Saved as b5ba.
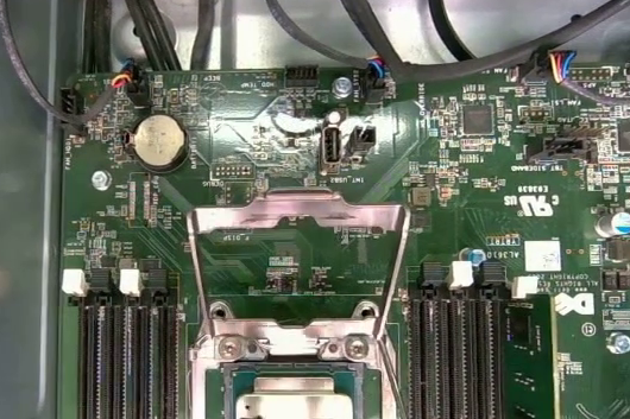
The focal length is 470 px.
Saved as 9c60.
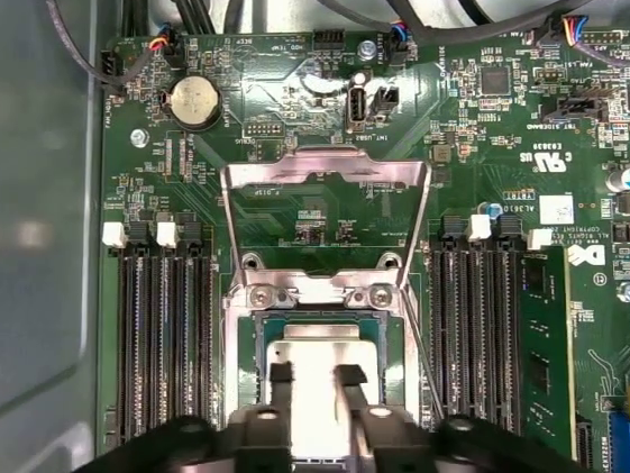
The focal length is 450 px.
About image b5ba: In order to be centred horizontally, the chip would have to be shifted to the left.
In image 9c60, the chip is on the right.
